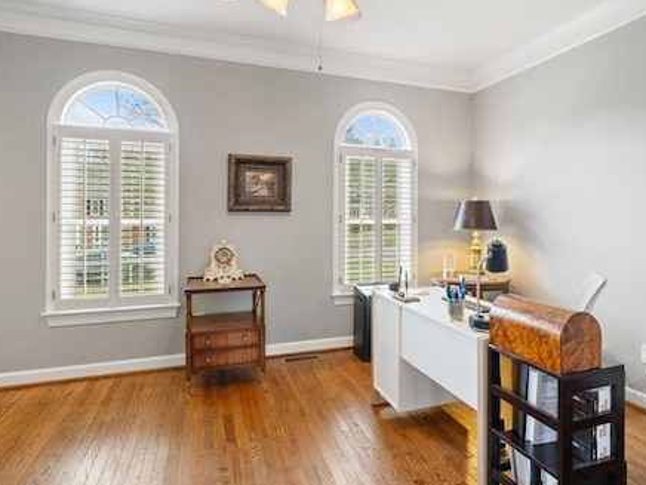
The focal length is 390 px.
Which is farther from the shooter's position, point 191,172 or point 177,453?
point 191,172

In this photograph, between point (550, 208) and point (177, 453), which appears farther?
point (550, 208)

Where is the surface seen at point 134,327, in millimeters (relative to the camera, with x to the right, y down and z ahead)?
(-1541, 682, 3367)

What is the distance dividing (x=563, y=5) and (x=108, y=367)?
4473mm

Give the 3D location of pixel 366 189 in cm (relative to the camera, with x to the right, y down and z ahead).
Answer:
(46, -55, 389)

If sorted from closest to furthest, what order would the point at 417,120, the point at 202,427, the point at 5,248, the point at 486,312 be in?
the point at 486,312 → the point at 202,427 → the point at 5,248 → the point at 417,120

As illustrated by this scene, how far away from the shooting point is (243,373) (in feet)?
11.1

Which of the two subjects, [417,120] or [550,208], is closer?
[550,208]

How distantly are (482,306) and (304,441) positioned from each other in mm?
1289

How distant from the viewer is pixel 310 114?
3.65 metres

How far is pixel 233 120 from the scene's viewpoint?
3462mm

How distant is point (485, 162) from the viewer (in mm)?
4034

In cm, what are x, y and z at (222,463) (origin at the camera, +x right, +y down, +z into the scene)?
(-52, 116, 218)

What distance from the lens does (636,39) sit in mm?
2482

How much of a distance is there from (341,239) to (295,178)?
2.43 feet

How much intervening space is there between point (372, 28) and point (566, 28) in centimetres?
157

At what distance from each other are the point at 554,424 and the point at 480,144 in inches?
132

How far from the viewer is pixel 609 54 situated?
105 inches

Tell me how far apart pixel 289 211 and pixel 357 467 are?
219cm

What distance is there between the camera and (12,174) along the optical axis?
3.04m

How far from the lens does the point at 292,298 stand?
3.72 meters

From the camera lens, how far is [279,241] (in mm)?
3660

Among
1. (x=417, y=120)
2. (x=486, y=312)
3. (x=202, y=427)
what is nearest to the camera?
(x=486, y=312)
